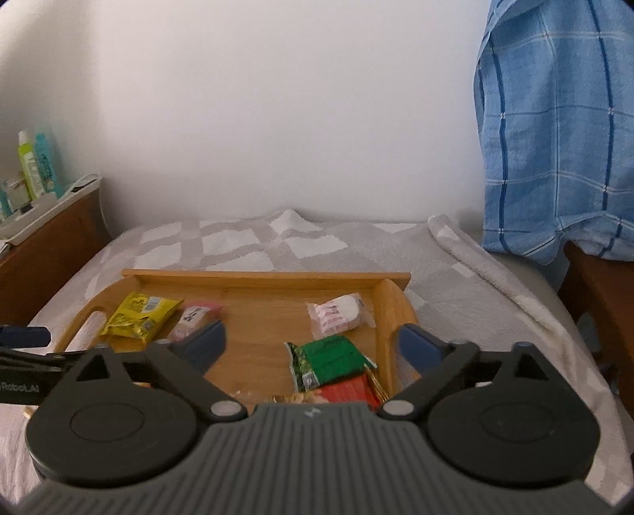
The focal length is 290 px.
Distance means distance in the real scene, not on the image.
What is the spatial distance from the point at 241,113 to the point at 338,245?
28.8 centimetres

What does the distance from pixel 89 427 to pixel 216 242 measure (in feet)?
1.47

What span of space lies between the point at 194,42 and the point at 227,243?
0.38 m

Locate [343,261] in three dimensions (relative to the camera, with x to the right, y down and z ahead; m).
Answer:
(0.040, 0.012, 0.395)

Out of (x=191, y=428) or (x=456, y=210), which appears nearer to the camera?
(x=191, y=428)

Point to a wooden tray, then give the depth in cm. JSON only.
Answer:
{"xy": [260, 277], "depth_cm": 32.4}

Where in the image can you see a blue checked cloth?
[562,129]

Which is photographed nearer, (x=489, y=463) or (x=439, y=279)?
(x=489, y=463)

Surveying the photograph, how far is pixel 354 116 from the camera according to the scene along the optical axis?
1.470 ft

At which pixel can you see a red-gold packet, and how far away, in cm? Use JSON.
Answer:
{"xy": [348, 389], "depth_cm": 18.6}

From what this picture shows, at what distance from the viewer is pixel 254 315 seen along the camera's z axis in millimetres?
296

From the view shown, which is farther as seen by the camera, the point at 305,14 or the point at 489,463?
the point at 305,14

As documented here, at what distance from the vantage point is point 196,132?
0.50 metres

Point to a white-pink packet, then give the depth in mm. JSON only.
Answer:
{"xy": [337, 316], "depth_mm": 263}

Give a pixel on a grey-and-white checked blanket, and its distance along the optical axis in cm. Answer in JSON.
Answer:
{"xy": [237, 246], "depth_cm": 45.5}

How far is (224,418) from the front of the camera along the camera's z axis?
5.4 cm

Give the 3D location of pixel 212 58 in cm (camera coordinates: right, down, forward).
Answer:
(-17.7, -34.1, 41.8)

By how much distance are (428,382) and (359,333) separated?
20.4 cm

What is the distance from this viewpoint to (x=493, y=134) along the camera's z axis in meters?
0.34

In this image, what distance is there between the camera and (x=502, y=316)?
0.28 m

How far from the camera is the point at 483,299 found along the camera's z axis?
306mm

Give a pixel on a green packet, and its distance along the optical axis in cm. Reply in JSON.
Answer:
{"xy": [329, 358], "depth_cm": 22.3}

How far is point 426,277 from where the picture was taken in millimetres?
350
